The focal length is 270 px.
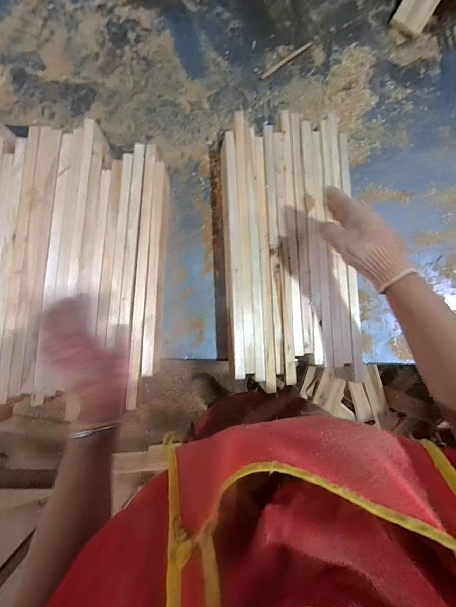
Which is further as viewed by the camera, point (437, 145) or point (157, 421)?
point (157, 421)

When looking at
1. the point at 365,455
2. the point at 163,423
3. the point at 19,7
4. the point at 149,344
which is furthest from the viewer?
the point at 163,423

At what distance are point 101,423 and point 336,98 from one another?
85.2 cm

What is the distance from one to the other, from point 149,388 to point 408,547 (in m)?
1.245

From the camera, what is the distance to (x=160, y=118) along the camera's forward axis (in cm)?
61.5

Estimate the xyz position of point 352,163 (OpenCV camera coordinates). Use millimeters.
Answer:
(305, -342, 661)

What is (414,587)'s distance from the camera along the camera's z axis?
0.136 m

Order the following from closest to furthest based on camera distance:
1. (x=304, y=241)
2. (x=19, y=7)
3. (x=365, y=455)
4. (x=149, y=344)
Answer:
(x=365, y=455)
(x=149, y=344)
(x=304, y=241)
(x=19, y=7)

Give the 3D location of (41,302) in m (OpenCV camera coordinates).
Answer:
(-0.326, -0.002, 0.472)

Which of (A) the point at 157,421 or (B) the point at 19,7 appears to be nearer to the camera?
(B) the point at 19,7

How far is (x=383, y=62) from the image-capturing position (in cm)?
70.8

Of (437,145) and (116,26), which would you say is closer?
(116,26)

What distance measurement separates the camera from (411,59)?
714 mm

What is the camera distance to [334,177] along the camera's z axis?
1.805 feet

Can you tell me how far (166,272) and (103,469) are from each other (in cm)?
35.6

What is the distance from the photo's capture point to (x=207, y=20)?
0.660 m

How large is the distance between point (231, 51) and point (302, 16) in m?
0.219

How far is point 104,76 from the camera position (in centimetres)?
61.3

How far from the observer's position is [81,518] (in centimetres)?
31.6

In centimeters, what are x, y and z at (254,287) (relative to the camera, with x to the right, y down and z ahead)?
(5.0, -2.9, 51.1)

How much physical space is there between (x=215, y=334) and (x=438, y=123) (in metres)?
0.805

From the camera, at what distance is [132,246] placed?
19.51 inches

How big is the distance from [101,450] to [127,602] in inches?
8.41
